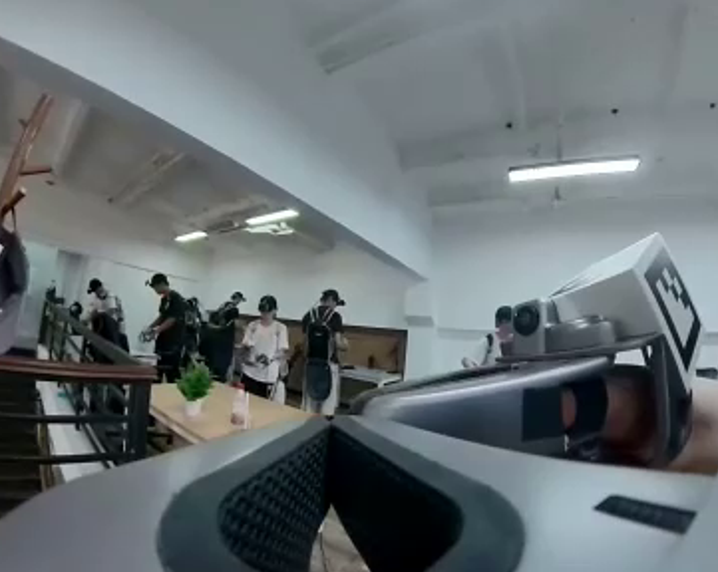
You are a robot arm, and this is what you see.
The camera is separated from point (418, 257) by 3.78m.
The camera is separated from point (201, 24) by 1.25m.
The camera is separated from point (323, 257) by 5.13m.
